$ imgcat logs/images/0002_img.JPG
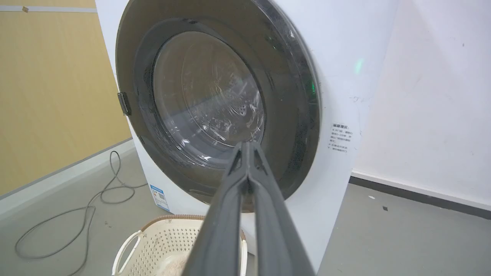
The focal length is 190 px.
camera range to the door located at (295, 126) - 11.6 inches.
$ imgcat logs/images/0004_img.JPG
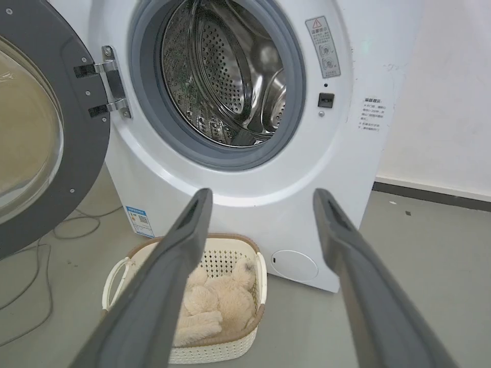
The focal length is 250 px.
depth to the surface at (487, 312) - 22.4 inches.
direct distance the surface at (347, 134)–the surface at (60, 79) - 19.1 inches.
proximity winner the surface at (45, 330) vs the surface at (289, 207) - The surface at (289, 207).
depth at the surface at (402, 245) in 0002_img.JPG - 24.3 inches.
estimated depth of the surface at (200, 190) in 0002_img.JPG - 19.7 inches.
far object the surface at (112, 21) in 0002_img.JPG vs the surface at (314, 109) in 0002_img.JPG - The surface at (112, 21) in 0002_img.JPG.
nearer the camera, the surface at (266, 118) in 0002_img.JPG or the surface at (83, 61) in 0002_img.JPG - The surface at (266, 118) in 0002_img.JPG.
